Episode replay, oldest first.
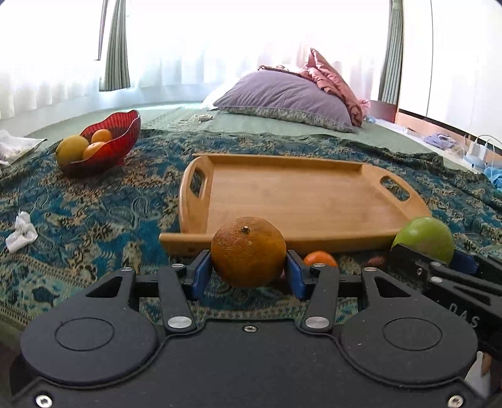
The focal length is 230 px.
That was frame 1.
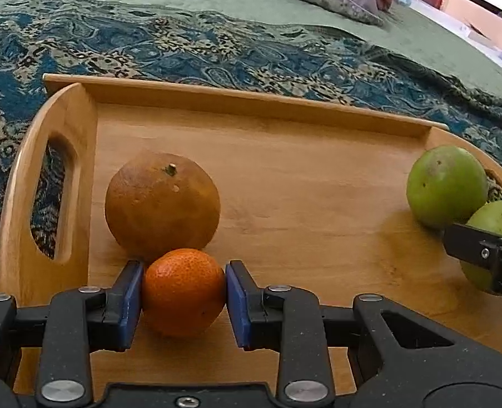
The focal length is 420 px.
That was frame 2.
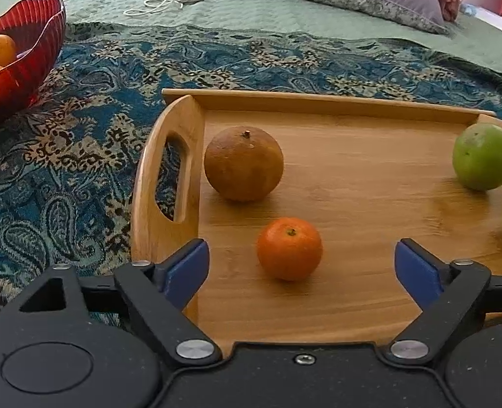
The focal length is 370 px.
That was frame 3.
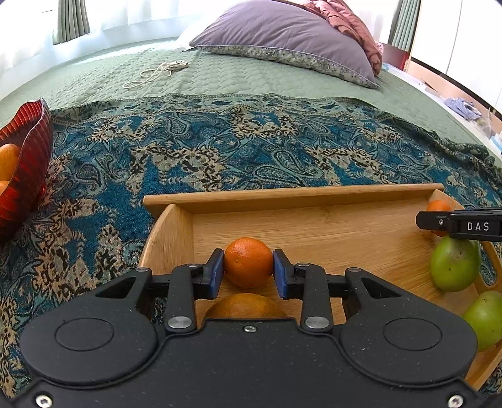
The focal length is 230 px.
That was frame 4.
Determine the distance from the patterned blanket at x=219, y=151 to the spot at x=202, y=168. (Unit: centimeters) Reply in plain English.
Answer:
Estimated: 3.9 cm.
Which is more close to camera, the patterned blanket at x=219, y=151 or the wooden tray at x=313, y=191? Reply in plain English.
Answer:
The wooden tray is the nearer one.
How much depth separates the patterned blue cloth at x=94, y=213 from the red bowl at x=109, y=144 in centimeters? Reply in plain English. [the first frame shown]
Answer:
The red bowl at x=109, y=144 sits 9.2 cm further back.
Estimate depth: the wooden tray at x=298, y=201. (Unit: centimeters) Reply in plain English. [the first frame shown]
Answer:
32.5 cm or so.
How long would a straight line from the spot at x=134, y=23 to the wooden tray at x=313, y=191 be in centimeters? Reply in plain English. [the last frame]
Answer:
That's roughly 151.9 cm.
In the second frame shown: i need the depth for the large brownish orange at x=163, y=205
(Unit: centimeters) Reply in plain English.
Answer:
Somewhere near 16.4 cm.
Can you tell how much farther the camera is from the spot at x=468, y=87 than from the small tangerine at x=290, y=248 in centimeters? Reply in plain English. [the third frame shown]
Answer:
25.5 cm.
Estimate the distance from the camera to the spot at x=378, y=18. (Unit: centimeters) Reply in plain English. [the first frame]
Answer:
It's about 131.0 cm away.
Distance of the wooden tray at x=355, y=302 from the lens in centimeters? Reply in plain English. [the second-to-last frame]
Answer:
Around 19.2 cm.
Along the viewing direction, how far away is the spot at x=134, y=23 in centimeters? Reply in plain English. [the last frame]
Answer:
The spot at x=134, y=23 sits about 99.9 cm away.
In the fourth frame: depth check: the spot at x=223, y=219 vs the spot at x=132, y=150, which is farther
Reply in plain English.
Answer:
The farther one is the spot at x=132, y=150.
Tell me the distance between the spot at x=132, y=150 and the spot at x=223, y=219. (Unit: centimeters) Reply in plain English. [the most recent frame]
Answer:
Around 15.8 cm.
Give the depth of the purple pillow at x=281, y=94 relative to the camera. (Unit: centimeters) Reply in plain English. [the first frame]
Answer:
Approximately 100.6 cm.
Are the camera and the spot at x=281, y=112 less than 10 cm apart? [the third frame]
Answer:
No.
